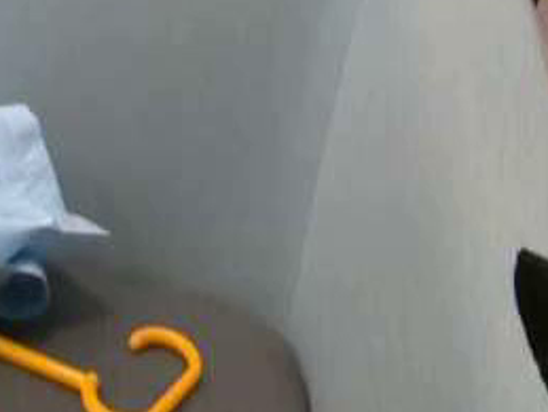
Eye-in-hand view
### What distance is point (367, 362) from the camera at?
about 49.0 cm

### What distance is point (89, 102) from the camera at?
about 64.3 cm

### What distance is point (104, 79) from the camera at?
about 63.9 cm

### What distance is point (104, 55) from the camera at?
about 63.4 cm

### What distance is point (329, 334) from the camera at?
about 57.6 cm

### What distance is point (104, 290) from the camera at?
about 58.7 cm

